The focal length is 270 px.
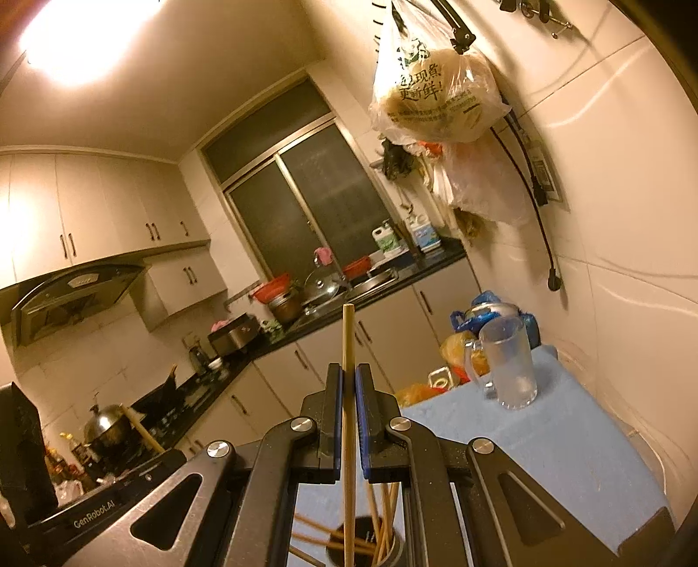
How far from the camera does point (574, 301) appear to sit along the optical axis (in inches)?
17.38

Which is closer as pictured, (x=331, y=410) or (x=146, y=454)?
(x=331, y=410)

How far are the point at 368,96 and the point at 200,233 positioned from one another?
161.2 cm

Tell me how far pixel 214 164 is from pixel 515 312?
7.954ft

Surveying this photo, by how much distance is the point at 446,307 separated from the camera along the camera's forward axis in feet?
4.517

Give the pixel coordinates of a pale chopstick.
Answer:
(348,345)

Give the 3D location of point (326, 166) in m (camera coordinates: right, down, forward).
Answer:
(-0.134, -1.031, 1.870)

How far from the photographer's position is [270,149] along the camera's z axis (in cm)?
185.5

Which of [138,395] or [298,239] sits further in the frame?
[298,239]

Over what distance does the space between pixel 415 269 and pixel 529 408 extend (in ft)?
3.712

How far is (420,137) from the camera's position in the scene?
448mm

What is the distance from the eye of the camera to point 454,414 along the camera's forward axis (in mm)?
453

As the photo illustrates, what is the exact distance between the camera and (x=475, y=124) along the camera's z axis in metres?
0.354

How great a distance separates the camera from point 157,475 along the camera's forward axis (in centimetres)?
12.2

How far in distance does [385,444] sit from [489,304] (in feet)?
2.956

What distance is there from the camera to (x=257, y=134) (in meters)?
1.840

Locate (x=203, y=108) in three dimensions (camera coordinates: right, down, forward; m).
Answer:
(-1.082, -1.487, 1.449)
